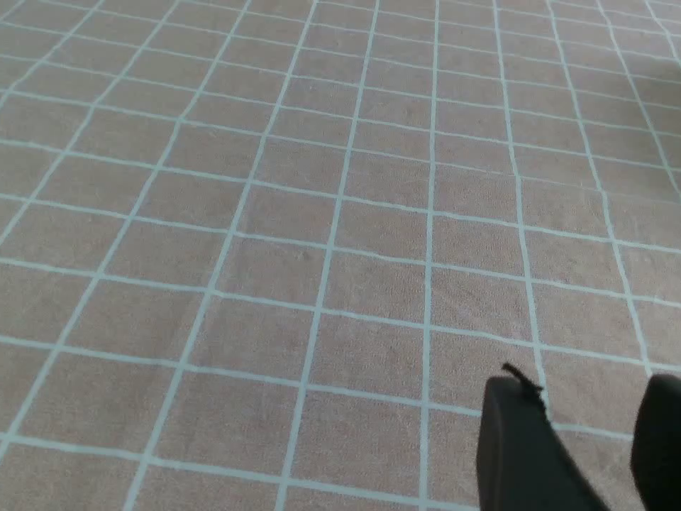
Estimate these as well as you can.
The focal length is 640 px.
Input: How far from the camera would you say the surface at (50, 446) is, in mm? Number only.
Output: 216
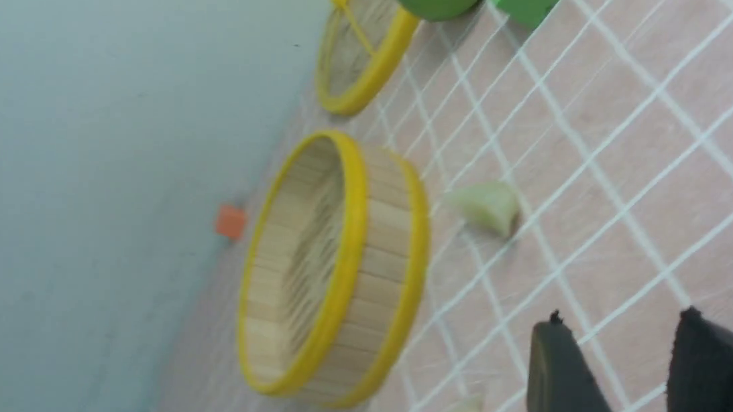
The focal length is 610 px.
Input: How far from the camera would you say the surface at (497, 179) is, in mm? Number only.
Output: 397
